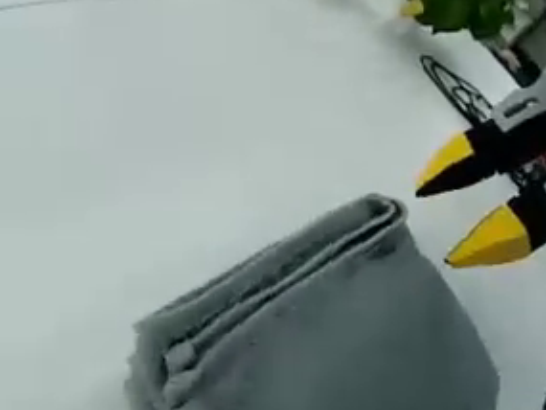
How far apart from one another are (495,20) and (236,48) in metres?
0.48

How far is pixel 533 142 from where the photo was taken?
0.694 feet

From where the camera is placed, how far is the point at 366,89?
1.464 ft

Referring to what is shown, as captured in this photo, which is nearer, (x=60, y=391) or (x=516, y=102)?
(x=60, y=391)

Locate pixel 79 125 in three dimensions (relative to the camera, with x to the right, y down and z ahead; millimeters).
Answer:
(-114, -52, 223)

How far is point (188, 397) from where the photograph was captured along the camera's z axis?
0.434ft

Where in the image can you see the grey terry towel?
(336, 359)

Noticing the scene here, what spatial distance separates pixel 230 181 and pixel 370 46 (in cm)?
40.2

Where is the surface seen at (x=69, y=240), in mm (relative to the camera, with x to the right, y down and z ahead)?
(-98, 15, 179)

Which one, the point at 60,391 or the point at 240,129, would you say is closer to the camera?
the point at 60,391

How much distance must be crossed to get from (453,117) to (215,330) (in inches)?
21.42

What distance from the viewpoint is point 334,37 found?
1.632 ft

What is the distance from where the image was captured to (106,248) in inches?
7.35

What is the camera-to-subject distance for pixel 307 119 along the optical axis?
0.34m

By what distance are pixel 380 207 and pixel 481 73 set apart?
95.8 cm

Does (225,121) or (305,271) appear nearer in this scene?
(305,271)

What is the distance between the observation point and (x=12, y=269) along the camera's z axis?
15.6cm

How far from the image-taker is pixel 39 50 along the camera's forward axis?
0.24 meters
